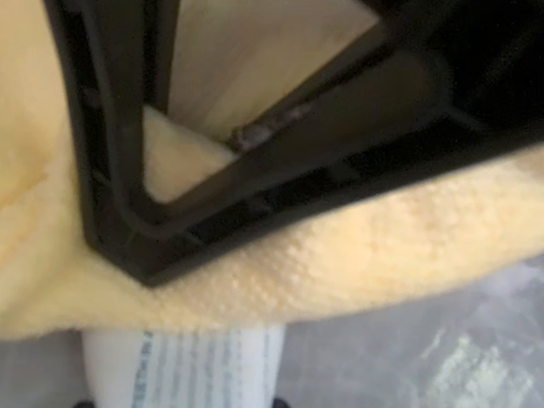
(1) the camera and the spot at pixel (128,361) less than 4.2 cm apart?
A: Yes
B: No
Solution: B
(2) Check which of the spot at pixel (214,331) and the spot at pixel (470,296) is farther from the camera.
A: the spot at pixel (470,296)
B: the spot at pixel (214,331)
Solution: A
(3) If I drew a straight line from the spot at pixel (309,267) to the spot at pixel (214,331), how long would it be?
A: 2 cm
B: 4 cm
C: 17 cm
D: 9 cm
Solution: A
